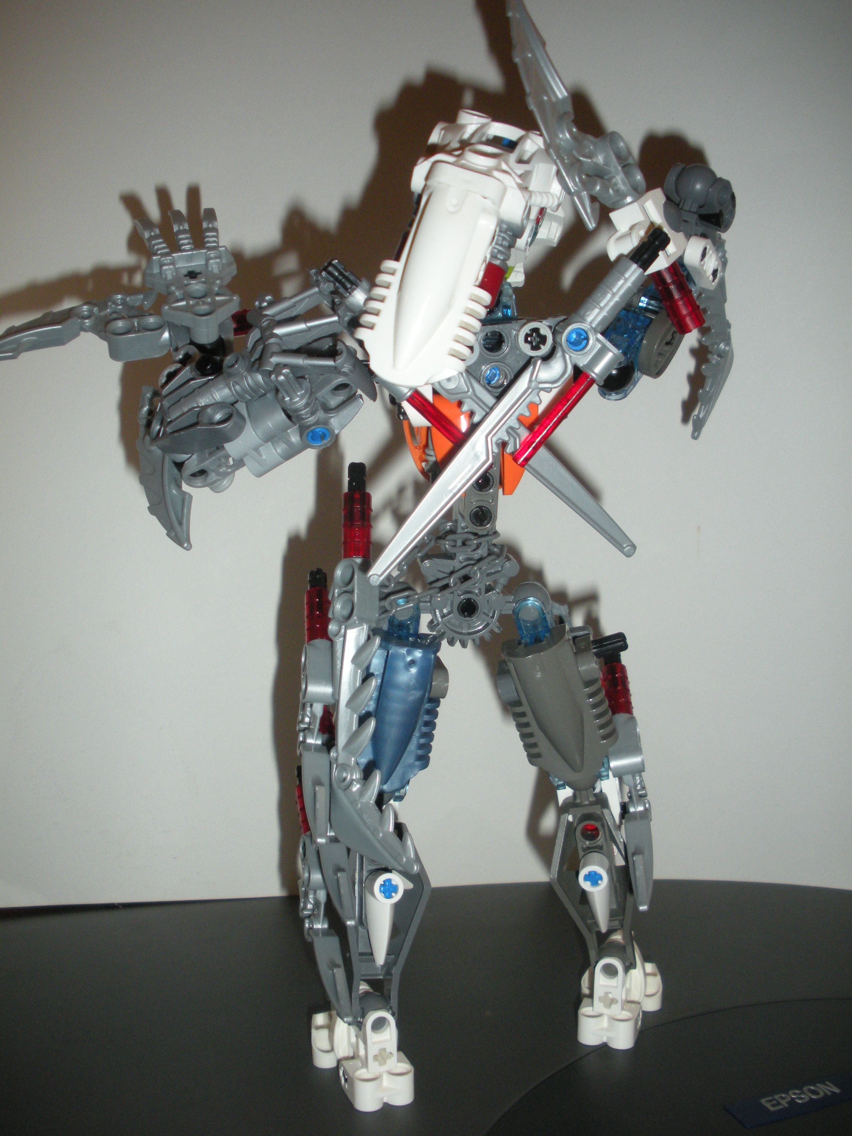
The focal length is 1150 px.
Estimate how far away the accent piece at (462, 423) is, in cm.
27.2
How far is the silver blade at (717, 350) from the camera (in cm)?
29.0
